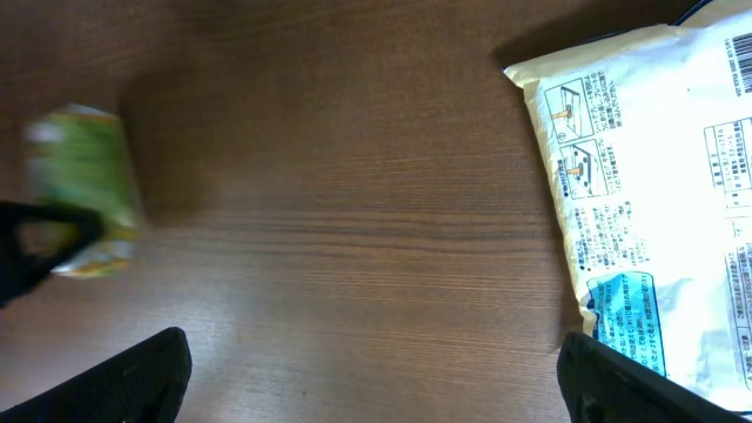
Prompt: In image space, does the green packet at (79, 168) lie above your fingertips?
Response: Yes

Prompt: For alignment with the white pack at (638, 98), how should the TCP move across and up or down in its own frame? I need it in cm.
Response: Right 13.8 centimetres; up 4.3 centimetres

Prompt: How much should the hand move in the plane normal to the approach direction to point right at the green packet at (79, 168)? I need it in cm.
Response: Left 23.4 centimetres; down 2.3 centimetres

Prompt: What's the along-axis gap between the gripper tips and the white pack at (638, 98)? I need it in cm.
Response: 13.2 centimetres

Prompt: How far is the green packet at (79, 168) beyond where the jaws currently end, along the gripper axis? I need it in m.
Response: 0.213 metres

